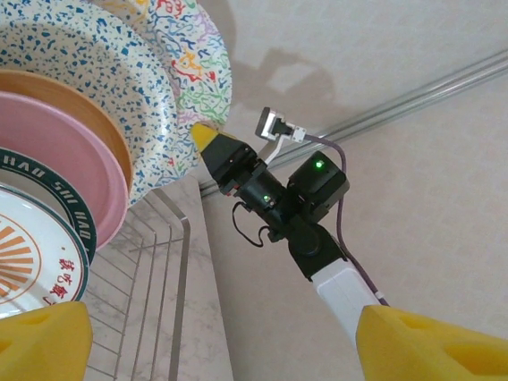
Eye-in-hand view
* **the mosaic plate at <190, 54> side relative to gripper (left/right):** Left.
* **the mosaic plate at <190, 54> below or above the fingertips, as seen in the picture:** Above.
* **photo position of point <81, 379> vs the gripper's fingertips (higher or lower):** Lower.
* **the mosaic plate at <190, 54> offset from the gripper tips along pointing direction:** 38.9 cm.
